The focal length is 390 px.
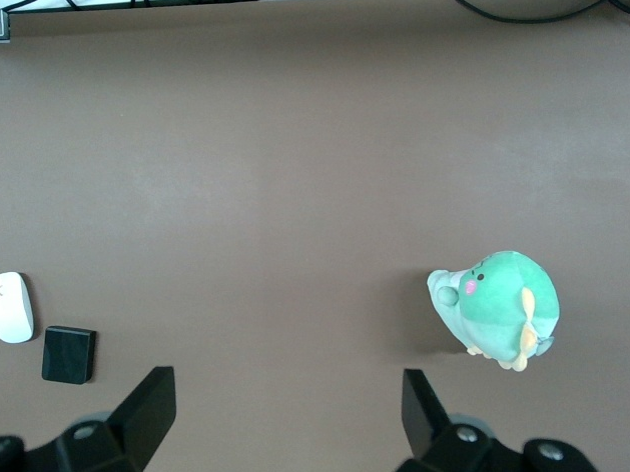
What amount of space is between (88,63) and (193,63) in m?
0.171

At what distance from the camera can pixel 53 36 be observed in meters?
0.616

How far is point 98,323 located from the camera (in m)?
0.619

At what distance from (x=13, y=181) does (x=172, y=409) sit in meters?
0.660

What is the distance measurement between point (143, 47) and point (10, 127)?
9.93 inches

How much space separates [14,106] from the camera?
0.621 meters

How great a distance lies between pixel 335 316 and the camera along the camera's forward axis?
0.597 m

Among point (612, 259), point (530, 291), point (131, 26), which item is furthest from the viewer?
point (131, 26)

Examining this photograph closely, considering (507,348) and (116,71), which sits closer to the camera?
(507,348)

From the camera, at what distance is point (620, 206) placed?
0.570 metres

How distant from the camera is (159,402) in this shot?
135 mm

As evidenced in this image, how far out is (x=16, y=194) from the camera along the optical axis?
62.3 cm

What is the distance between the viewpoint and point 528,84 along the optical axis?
22.65 inches

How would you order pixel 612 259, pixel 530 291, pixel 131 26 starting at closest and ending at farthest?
pixel 530 291 < pixel 612 259 < pixel 131 26

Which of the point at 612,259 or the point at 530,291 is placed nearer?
the point at 530,291

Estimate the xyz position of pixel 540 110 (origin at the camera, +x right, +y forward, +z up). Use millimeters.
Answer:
(338, 575, 189)

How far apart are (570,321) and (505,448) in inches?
22.82

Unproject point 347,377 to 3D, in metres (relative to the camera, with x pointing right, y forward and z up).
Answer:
(0.050, 0.597, -0.219)

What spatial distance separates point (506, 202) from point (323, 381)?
1.284ft

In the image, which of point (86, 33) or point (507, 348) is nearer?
point (507, 348)

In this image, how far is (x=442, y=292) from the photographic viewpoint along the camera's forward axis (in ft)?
1.640

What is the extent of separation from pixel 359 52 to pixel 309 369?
49.4 centimetres

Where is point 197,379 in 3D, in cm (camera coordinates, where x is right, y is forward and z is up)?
(-18.5, 61.1, -22.7)
